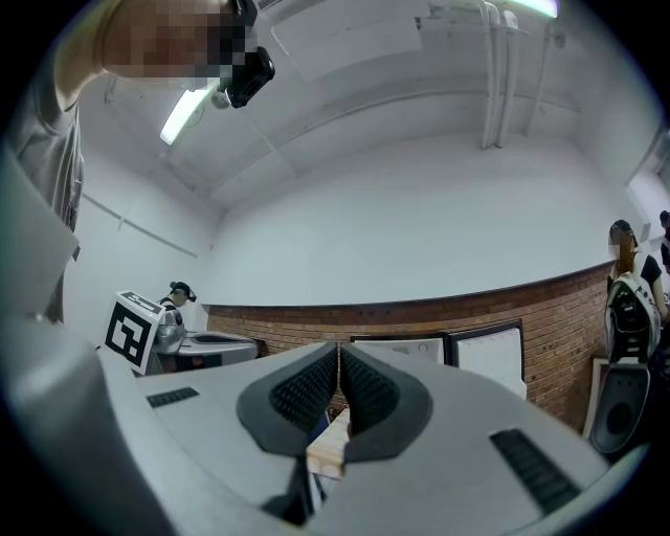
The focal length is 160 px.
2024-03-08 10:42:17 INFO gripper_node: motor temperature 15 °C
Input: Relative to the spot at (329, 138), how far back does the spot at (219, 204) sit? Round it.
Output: It's 3ft farther away.
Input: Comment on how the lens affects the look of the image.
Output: The wide-angle lens bends straight lines and leaves the corners dark.
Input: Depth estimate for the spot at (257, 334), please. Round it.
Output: The depth is 5ft.
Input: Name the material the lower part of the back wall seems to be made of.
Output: Brownish brick
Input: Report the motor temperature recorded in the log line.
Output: The logged motor temperature is 15 °C.
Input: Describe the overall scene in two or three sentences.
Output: A pale grey gripper with dark textured fingertips fills the lower part of a wide-angle view of an indoor room. Behind it are tall white walls with a band of brick below, framed white boards, and a white cube with a black square marker pattern. A person with a blurred face stands at the upper left, and more people are visible at the right.
